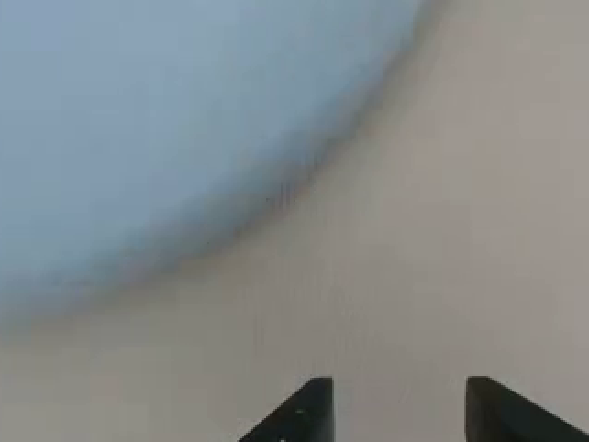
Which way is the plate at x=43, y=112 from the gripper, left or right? Left
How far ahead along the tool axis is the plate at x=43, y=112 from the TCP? 4.5 cm
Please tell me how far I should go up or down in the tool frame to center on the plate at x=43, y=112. 4.8 cm up
